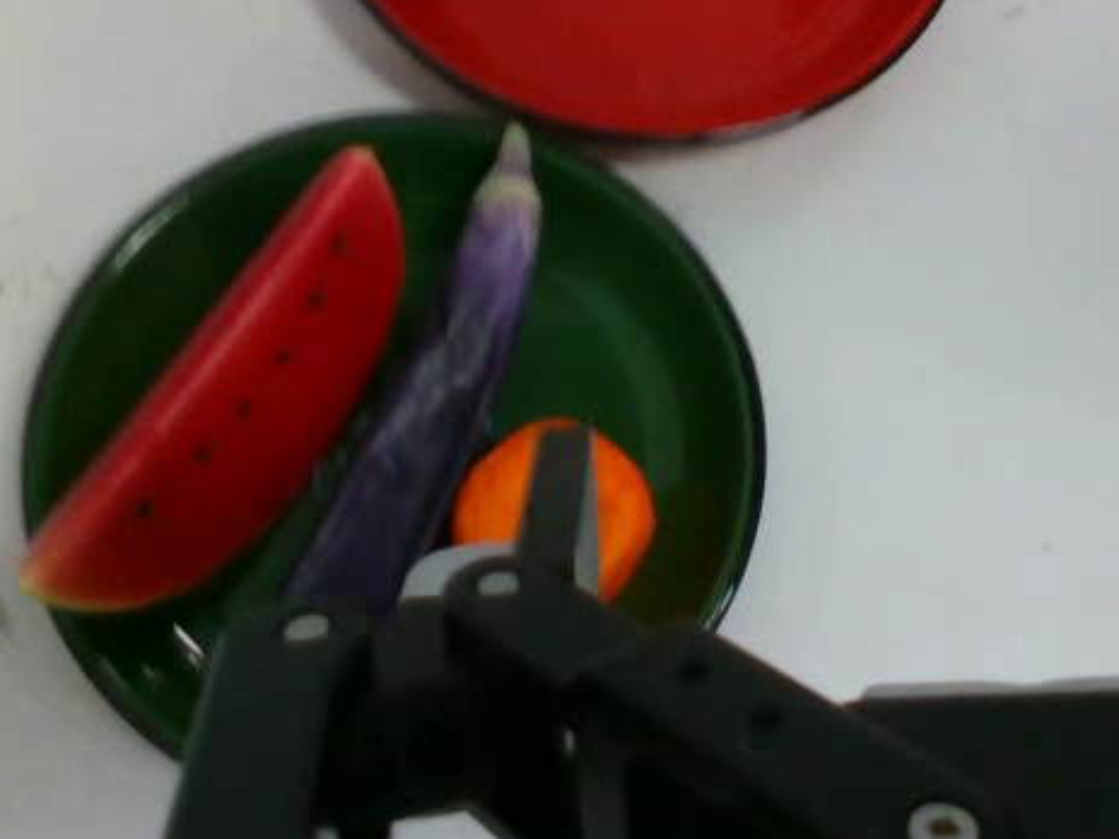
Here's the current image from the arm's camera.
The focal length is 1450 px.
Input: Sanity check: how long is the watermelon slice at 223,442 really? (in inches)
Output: I make the watermelon slice at 223,442 about 5.6 in.
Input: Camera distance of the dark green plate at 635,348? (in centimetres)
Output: 49.1 cm from the camera.
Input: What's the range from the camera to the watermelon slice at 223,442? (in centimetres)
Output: It's roughly 42.0 cm from the lens.
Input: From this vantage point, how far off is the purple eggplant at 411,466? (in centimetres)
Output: Looks like 44.0 cm.
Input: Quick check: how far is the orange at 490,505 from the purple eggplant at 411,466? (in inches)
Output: Close to 1.1 in.
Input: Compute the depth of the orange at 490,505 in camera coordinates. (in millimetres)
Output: Maybe 432 mm.
